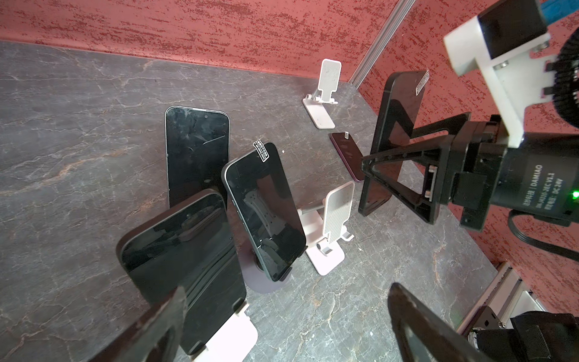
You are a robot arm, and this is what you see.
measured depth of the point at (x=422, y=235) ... 0.49 metres.
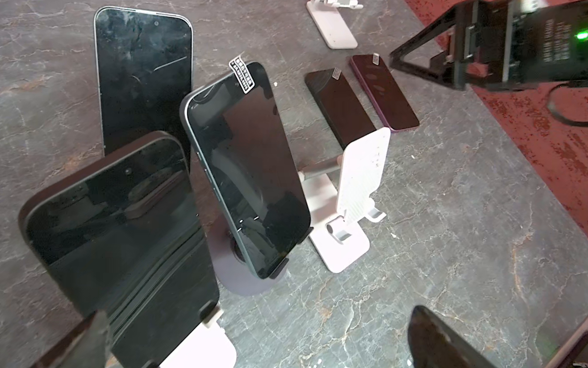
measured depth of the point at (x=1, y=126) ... 0.25 metres.
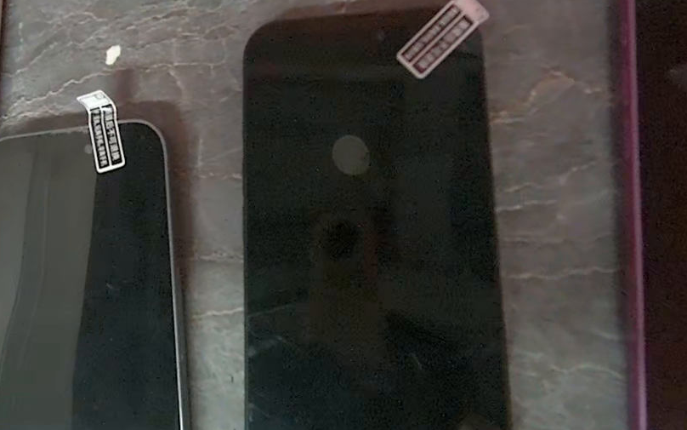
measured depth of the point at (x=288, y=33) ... 0.19 metres.
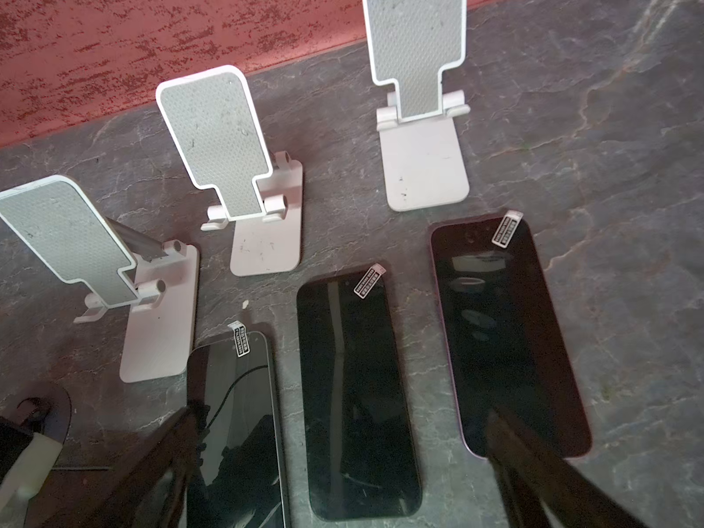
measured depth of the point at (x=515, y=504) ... 0.08 metres.
